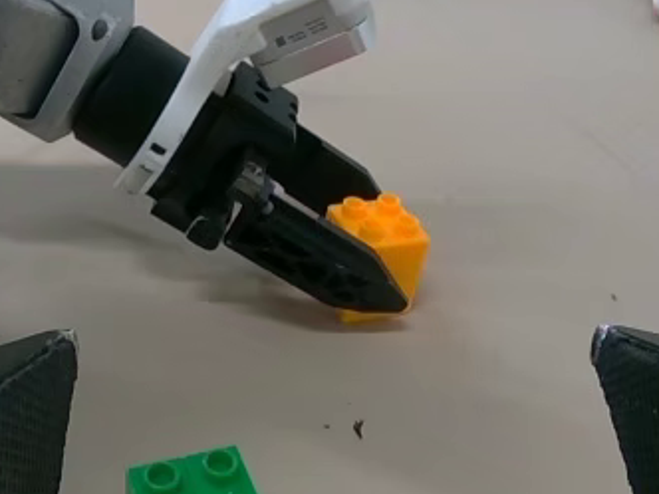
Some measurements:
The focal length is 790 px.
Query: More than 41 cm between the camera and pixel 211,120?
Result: No.
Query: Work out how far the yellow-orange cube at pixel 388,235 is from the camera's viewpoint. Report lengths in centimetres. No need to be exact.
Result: 30 cm.
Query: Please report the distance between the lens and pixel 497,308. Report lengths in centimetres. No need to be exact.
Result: 33 cm.
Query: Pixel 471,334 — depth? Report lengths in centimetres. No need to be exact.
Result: 31 cm.
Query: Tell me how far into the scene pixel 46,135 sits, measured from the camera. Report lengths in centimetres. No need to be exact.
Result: 27 cm.
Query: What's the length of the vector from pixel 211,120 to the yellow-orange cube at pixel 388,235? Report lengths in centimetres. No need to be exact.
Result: 8 cm.
